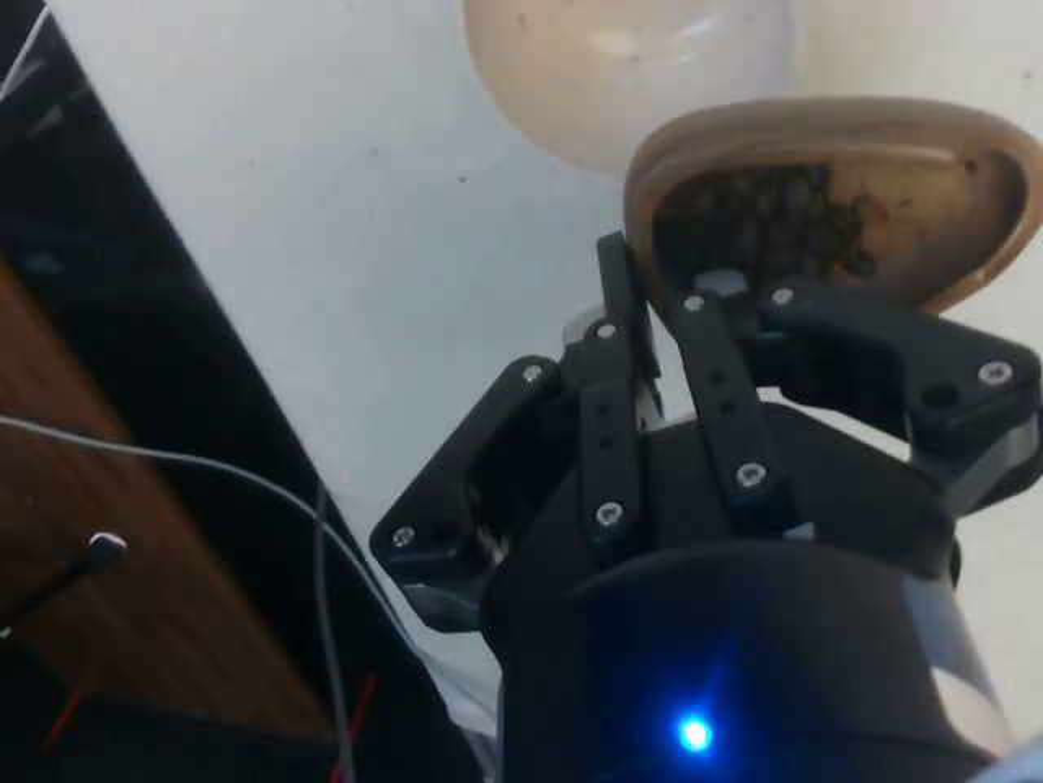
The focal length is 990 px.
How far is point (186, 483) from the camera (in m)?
0.861
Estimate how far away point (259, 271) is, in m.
0.567
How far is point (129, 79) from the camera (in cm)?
48.8
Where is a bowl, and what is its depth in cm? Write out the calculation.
Pixel: (628, 74)
Edge pixels: (486, 88), (784, 88)
Size in pixels = 784 − 486 = 298 px
Physical size ≈ 11.8 cm
Depth = focal length × physical size / size in pixels = 990 × 11.8 / 298 = 39.2 cm
